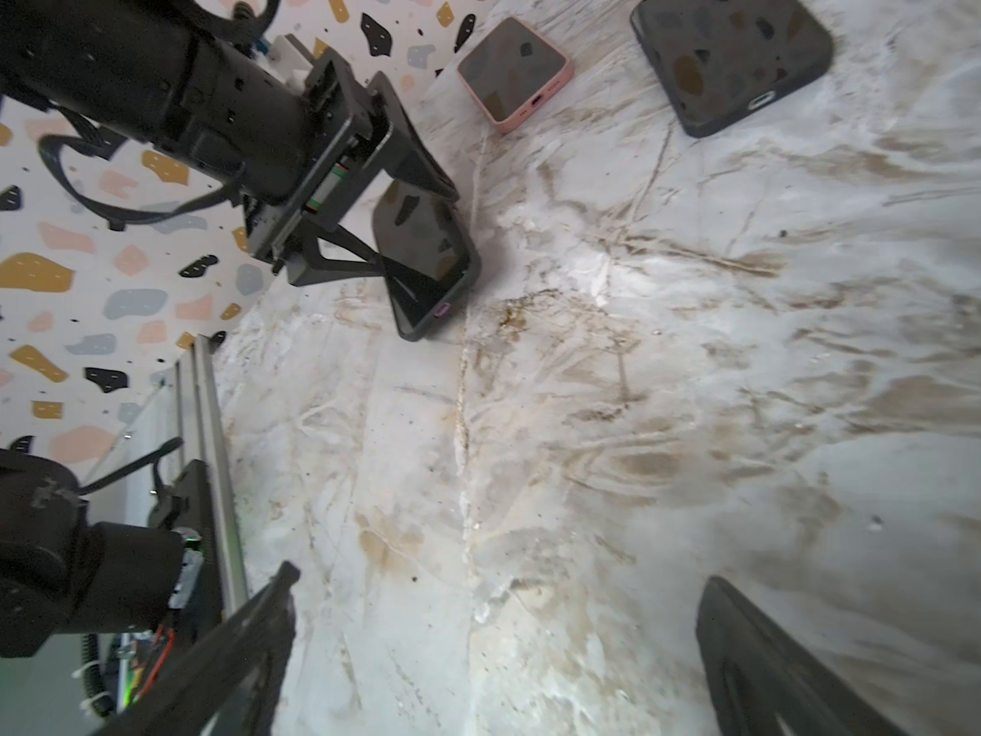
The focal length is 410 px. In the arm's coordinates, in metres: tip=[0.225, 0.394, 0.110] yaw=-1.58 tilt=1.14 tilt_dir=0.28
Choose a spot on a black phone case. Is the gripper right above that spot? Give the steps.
Black phone case: at (733, 54)
Where the gripper would land: (617, 623)
Error right in the picture ≈ 0.122 m
Error up in the picture ≈ 0.260 m
Picture right, in the arm's axes = (cos(yaw), sin(yaw)) = (cos(-1.58), sin(-1.58)) = (-0.009, -1.000)
Picture up, in the arm's axes = (-sin(yaw), cos(yaw)) = (1.000, -0.009)
Move = error right * picture right + error up * picture up = 0.122 * (-0.009, -1.000) + 0.260 * (1.000, -0.009) = (0.259, -0.124) m
New position = tip + move = (0.225, 0.394) + (0.259, -0.124) = (0.484, 0.270) m
Length of the move = sqrt(0.259^2 + (-0.124)^2) = 0.287 m
Lined up (within 0.02 m)? 0.287 >= 0.02, so no
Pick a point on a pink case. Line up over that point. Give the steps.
Pink case: at (561, 78)
Where the gripper would land: (617, 623)
Error right in the picture ≈ 0.024 m, after correcting for the viewing angle (in raw pixels, the point is left of the landing spot)
Error up in the picture ≈ 0.347 m
Picture right, in the arm's axes = (cos(yaw), sin(yaw)) = (cos(-1.58), sin(-1.58)) = (-0.009, -1.000)
Picture up, in the arm's axes = (-sin(yaw), cos(yaw)) = (1.000, -0.009)
Move = error right * picture right + error up * picture up = 0.024 * (-0.009, -1.000) + 0.347 * (1.000, -0.009) = (0.347, -0.027) m
New position = tip + move = (0.225, 0.394) + (0.347, -0.027) = (0.572, 0.367) m
Length of the move = sqrt(0.347^2 + (-0.027)^2) = 0.348 m
Lined up already (within 0.02 m)? 0.348 >= 0.02, so no
